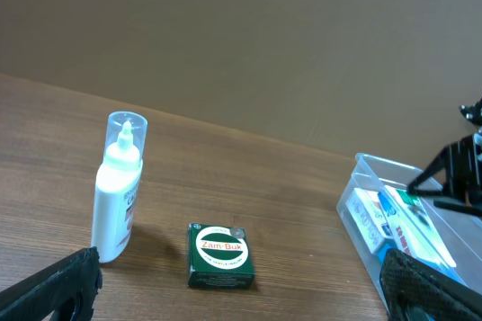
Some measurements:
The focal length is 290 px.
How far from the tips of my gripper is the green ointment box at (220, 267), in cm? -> 19.8 centimetres
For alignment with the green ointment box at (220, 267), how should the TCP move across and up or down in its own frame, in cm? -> left 2.1 centimetres, down 14.3 centimetres
